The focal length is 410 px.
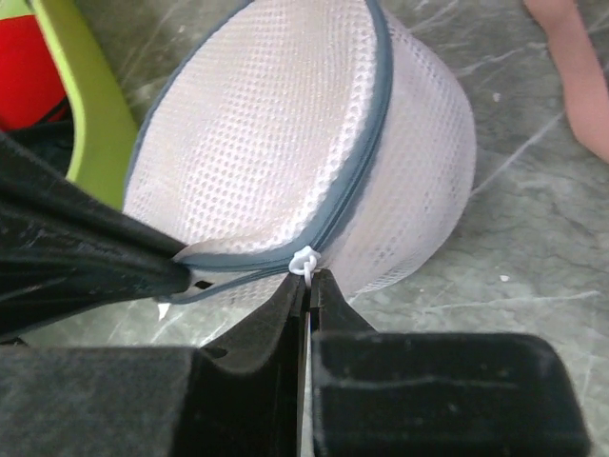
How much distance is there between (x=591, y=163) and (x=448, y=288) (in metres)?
0.104

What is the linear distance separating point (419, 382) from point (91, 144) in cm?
29.9

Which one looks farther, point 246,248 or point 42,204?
point 246,248

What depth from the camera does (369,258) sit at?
146mm

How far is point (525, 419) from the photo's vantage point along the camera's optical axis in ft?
0.095

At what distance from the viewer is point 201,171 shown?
0.589 ft

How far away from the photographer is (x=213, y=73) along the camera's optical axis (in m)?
0.201

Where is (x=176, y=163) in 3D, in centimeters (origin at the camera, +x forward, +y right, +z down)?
(19.1, -5.8, -3.0)

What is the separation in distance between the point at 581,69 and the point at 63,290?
0.864ft

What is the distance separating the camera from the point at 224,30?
0.684ft

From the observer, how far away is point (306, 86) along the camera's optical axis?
16.2 cm

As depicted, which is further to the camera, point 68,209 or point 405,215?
point 405,215

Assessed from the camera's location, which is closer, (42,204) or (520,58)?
(42,204)

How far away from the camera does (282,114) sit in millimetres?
165

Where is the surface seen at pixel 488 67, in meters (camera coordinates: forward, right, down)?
(0.244, 0.112, -0.098)

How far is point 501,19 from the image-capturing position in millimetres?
243

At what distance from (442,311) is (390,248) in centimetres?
11.7
